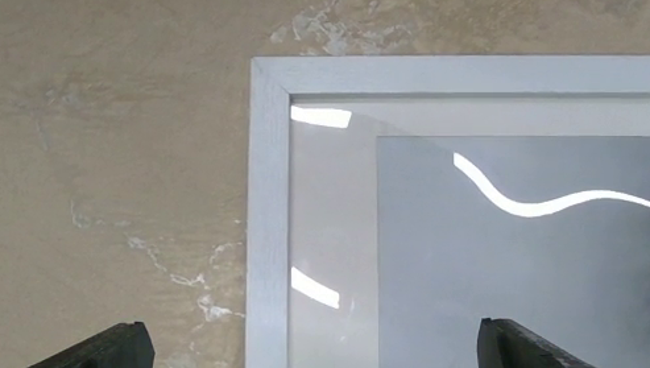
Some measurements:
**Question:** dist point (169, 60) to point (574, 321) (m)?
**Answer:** 0.260 m.

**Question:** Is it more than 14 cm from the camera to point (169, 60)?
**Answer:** Yes.

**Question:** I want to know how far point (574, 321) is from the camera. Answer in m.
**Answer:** 0.285 m.

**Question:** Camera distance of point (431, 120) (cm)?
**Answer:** 31.1 cm.

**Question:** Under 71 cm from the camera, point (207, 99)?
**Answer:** Yes.

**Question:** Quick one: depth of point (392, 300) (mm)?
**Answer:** 291 mm.

